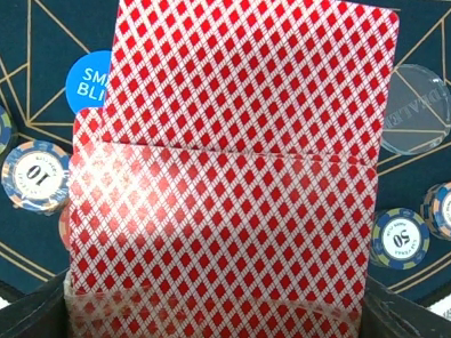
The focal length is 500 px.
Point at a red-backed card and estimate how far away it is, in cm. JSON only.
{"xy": [251, 64], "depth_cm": 11.0}
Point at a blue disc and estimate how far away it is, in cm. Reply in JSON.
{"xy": [87, 80], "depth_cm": 31.2}
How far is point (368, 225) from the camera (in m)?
0.11
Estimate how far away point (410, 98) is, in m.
0.35
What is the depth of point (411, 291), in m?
0.35
